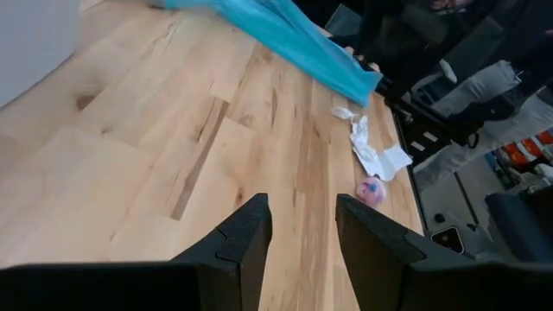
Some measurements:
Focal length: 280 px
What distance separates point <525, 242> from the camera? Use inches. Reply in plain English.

Relative to the camera, point <525, 242> sits at a depth of 59.4 in.

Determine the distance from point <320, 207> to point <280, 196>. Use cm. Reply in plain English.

The straight-line distance between point <320, 207> and point <280, 196> is 6.2 cm.

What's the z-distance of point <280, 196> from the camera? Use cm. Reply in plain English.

Point <280, 196> appears at a camera distance of 34.5 cm.

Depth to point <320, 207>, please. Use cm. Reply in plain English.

Measured from the camera, point <320, 207> is 37.0 cm away.

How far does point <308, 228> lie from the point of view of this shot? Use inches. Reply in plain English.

The distance from the camera to point <308, 228> is 13.3 in.

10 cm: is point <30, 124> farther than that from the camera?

Yes

